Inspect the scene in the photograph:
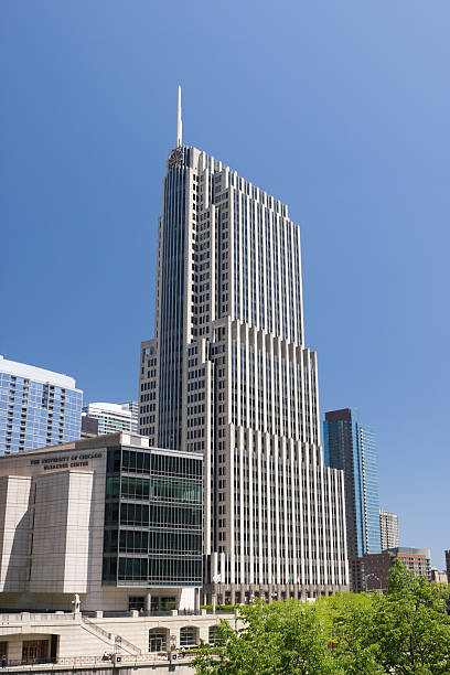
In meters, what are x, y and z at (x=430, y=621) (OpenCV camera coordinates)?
(17.62, 24.33, 65.94)

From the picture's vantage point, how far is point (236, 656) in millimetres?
60594

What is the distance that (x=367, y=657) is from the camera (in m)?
59.7

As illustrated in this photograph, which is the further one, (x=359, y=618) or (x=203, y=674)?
(x=359, y=618)

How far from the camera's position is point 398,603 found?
6881cm

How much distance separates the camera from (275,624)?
7575cm

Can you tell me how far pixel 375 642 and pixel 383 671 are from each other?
26.8ft

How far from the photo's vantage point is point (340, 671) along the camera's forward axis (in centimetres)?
5769

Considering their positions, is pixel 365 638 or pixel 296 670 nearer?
pixel 296 670

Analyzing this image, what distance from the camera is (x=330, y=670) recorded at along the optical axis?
193ft

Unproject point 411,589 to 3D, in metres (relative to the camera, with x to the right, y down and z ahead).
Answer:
(18.17, 24.50, 74.81)

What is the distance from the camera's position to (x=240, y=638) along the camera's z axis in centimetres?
6525

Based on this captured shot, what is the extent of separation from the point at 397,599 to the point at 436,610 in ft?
14.4

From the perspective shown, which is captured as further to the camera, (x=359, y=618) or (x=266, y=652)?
(x=359, y=618)

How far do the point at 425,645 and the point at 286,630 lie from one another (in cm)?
1187

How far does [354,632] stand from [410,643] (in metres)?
8.03

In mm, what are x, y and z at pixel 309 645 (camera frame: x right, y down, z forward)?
(7064, 25809, 64438)

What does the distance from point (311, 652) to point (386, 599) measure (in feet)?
44.7

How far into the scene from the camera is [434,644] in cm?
6519

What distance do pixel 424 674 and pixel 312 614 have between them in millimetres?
13922

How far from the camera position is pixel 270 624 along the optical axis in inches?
3046
